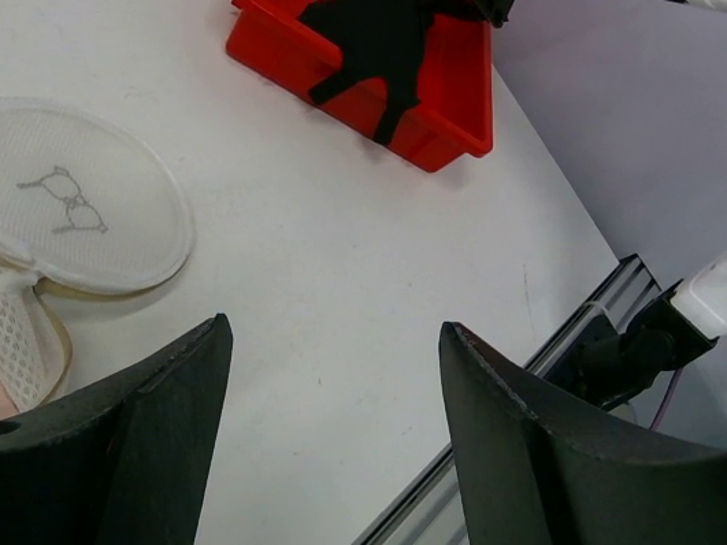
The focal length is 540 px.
how far away is the spot at pixel column 32, row 467 from the camera in this shot
[inches] Tell me briefly.
Close to 2.4 inches.
Which one is closer up, the spot at pixel column 8, row 371 or the spot at pixel column 724, row 285? Tell me briefly.
That would be the spot at pixel column 8, row 371.
Which lies at the greater depth: the spot at pixel column 316, row 347 or the spot at pixel column 664, row 17? Tell me briefly.
The spot at pixel column 664, row 17 lies farther out.
Distance of the spot at pixel column 263, row 229 from the lens, in inches? Tell me briefly.
Somewhere near 17.7 inches.
Tell me if the spot at pixel column 590, row 62 is beyond 20 inches from the camera.
yes
Now find how far the spot at pixel column 8, row 371 is from the spot at pixel column 263, row 229. [inches] Tell me briefly.
I'd say 9.3 inches.
how far is it the spot at pixel column 664, row 17 to the spot at pixel column 32, row 467
[inches] Tell me briefly.
Approximately 32.4 inches.
How far apart, point to point, are the spot at pixel column 590, row 62 and the spot at pixel column 724, row 285, in inches? Tell me briefly.
16.3 inches
